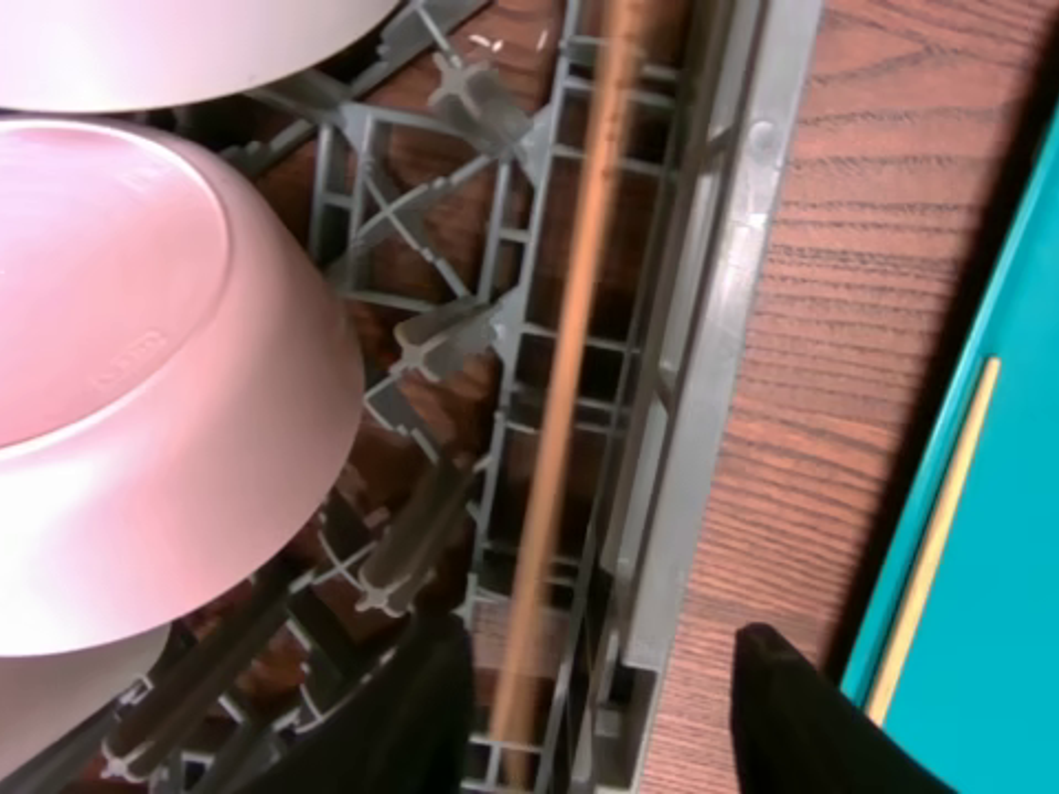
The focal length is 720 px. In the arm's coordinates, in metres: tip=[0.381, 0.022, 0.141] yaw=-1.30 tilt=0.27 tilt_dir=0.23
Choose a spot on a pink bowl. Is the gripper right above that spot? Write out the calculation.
Pink bowl: at (131, 378)
Going straight down, the gripper lands at: (598, 424)
Gap right in the image ≈ -0.082 m
Gap up in the image ≈ 0.031 m
Image right, in the arm's axes = (cos(yaw), sin(yaw)) = (cos(-1.30), sin(-1.30)) = (0.267, -0.964)
Image up, in the arm's axes = (-sin(yaw), cos(yaw)) = (0.964, 0.267)
Move = gap right × image right + gap up × image up = -0.082 × (0.267, -0.964) + 0.031 × (0.964, 0.267) = (0.008, 0.087) m
Target = tip + move = (0.381, 0.022) + (0.008, 0.087) = (0.389, 0.109) m
Length of the move = √(0.008² + 0.087²) = 0.087 m
Lined up (within 0.02 m)? 0.087 ≥ 0.02, so no
